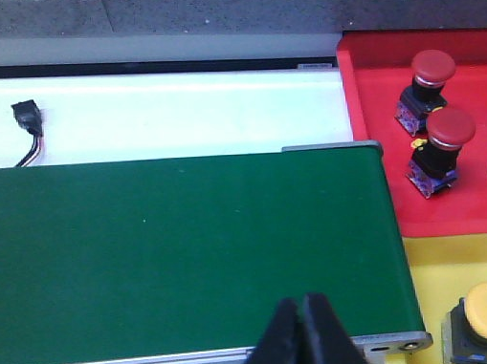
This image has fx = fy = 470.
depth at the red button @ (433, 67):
40.9 cm
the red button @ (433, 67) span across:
3.6 cm
